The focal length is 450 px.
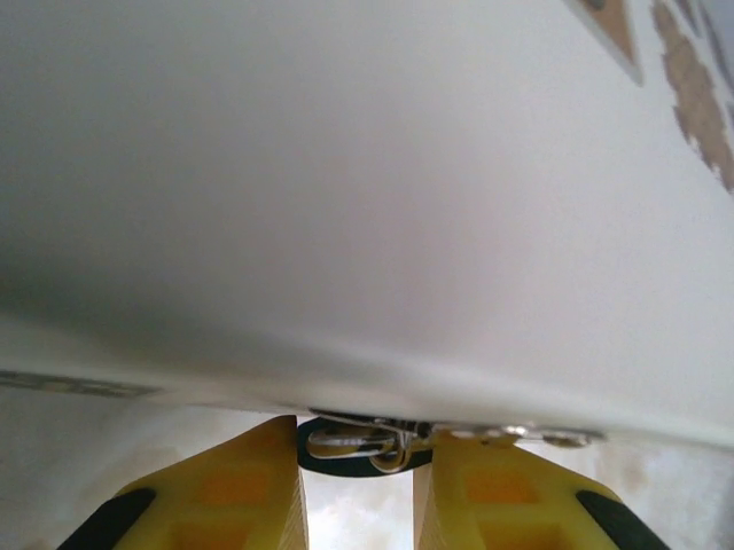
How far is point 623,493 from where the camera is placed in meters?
0.256

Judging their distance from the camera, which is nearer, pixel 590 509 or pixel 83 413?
pixel 590 509

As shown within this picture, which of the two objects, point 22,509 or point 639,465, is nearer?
point 22,509

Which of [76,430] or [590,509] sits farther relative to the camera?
[76,430]

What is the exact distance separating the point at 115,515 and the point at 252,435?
0.027 meters

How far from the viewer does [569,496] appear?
6.2 cm

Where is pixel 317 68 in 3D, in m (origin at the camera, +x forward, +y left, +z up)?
(0.059, 0.006, 0.028)

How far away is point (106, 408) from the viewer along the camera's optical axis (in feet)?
0.346

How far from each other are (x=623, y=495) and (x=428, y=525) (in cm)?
25.0

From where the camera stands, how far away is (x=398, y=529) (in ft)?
0.506

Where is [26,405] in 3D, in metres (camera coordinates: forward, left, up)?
(0.097, 0.072, -0.027)

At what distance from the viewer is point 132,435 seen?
0.355ft

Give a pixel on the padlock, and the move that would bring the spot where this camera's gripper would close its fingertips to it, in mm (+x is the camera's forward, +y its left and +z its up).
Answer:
(350,447), offset (-12, 2, 3)

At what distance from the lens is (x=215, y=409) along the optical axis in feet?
0.397

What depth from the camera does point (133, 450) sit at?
4.25 inches

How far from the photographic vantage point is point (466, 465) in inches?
2.82
